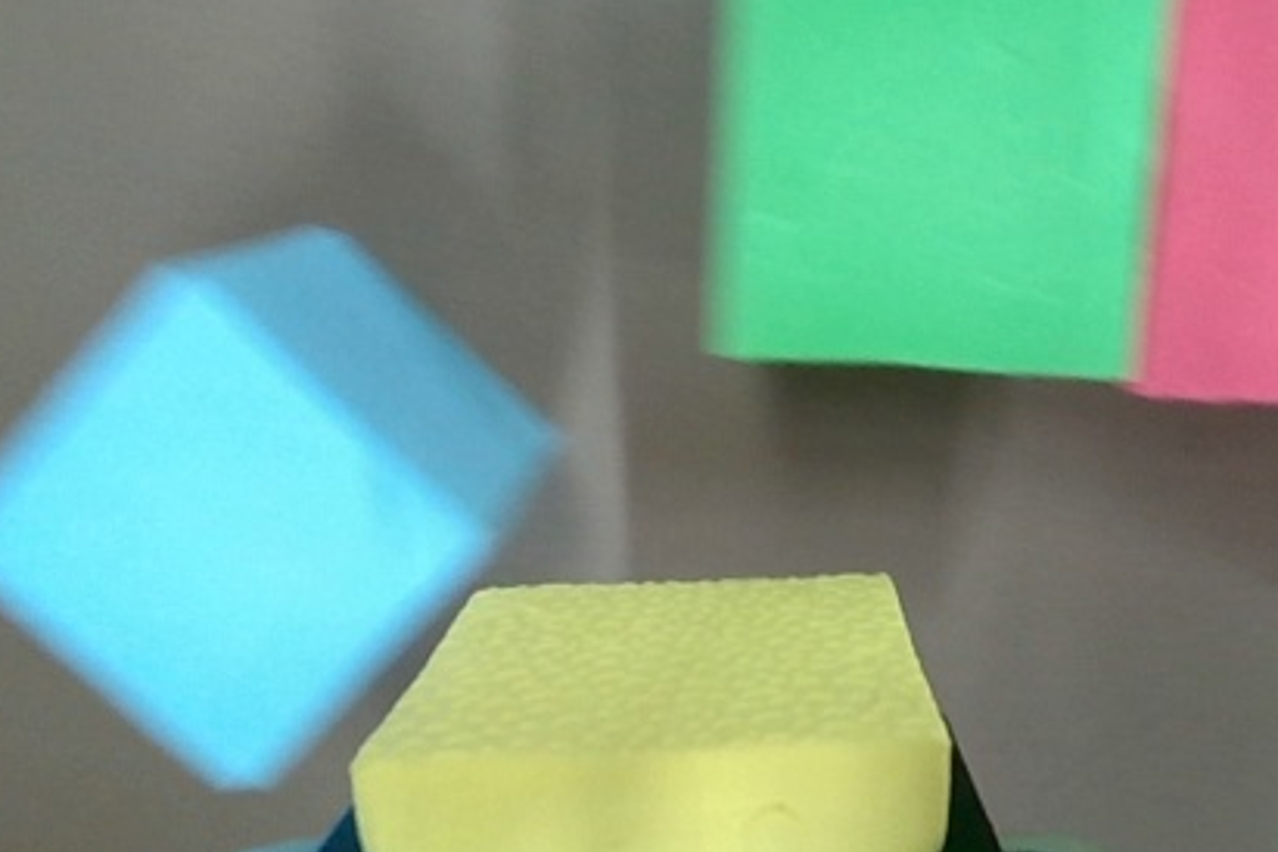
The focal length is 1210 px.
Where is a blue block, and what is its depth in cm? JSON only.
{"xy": [268, 464], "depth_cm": 17.7}
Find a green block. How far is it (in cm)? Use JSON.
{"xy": [940, 97], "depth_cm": 16.8}
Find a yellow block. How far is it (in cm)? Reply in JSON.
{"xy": [657, 803], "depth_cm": 12.0}
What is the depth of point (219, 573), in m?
0.18
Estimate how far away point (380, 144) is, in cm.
22.9
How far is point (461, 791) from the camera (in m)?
0.12
